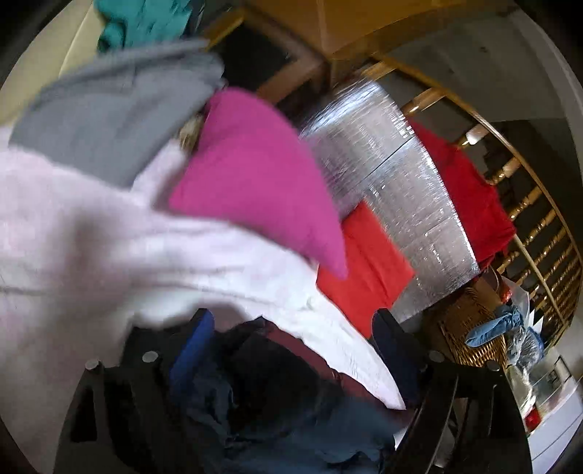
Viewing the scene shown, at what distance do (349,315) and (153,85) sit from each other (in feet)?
2.654

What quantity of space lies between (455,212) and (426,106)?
18.49 inches

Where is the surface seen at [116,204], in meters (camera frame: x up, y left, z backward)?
(0.063, 0.245, -0.235)

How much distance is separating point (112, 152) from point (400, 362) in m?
0.375

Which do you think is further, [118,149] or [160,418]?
[118,149]

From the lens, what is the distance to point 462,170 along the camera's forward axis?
0.724 m

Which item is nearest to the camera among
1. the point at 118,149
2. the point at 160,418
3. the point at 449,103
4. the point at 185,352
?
the point at 160,418

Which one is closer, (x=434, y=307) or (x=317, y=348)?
(x=317, y=348)

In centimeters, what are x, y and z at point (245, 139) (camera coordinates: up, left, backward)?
(16.0, 6.8, -29.3)

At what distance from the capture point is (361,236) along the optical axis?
2.637 ft

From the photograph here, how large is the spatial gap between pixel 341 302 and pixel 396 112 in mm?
725

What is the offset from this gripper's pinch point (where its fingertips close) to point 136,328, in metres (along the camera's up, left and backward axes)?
(-0.044, 0.156, -0.044)

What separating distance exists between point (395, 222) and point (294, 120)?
57.1cm

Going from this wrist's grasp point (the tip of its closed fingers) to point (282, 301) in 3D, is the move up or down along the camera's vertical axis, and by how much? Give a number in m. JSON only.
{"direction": "down", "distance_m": 0.067}

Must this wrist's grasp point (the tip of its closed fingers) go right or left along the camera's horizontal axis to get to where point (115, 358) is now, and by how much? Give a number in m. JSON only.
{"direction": "left", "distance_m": 0.160}

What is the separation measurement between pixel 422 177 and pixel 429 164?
62 mm

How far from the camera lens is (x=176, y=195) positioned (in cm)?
22.6

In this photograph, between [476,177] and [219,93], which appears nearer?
[219,93]

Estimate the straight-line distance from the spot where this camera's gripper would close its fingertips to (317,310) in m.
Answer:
0.434

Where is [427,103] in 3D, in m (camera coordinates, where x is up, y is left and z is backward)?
(0.611, -0.569, -0.658)

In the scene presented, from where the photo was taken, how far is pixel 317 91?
26.25 inches

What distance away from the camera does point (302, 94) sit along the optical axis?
2.185 ft

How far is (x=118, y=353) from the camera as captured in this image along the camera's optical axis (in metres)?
0.143

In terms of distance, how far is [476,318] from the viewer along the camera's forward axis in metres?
0.589

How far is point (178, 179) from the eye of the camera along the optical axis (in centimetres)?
34.0

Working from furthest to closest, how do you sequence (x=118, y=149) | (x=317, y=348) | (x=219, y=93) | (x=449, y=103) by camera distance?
(x=449, y=103) > (x=317, y=348) > (x=219, y=93) > (x=118, y=149)

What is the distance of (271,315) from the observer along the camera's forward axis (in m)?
0.381
